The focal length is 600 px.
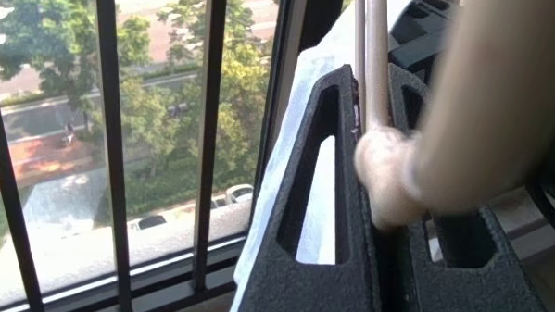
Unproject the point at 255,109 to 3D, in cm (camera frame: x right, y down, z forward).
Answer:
(-2.7, -6.5, 83.9)

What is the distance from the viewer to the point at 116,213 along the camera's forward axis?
0.751 m

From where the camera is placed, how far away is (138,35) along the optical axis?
63.1 cm

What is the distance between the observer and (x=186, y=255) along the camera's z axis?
94.0 cm

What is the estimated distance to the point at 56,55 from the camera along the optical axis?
0.603 metres

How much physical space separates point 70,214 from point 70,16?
0.284m

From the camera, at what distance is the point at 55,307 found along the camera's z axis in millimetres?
854

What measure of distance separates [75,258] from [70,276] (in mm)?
36

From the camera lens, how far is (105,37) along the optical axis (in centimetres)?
59.3

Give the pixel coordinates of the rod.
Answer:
[369, 2]

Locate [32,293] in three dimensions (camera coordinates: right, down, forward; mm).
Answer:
(-301, 170, 785)

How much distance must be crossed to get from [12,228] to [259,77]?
34.5 centimetres

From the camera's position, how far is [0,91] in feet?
1.970

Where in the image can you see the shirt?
(314, 76)

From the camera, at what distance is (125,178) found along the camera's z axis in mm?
762

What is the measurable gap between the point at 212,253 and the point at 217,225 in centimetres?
4.2
